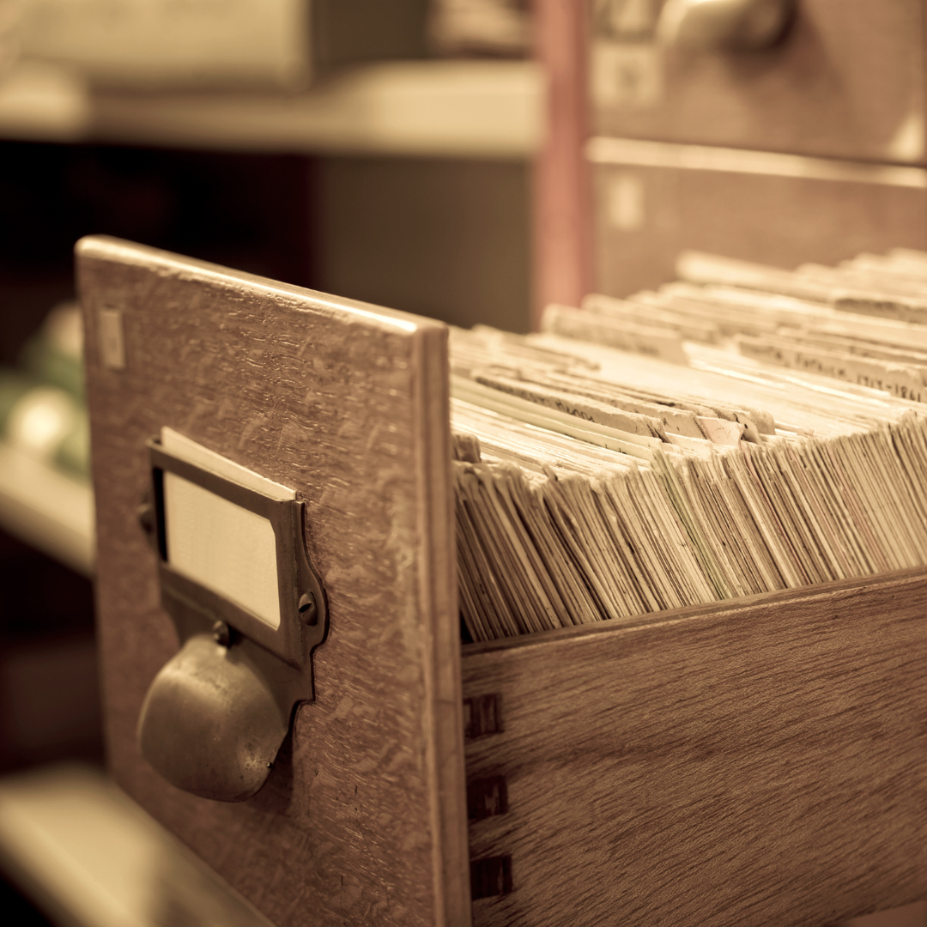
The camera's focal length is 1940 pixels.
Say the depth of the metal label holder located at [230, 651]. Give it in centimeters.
44.6 cm
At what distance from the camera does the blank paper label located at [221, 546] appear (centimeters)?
44.4 cm
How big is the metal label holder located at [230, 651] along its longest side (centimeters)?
7.1 cm
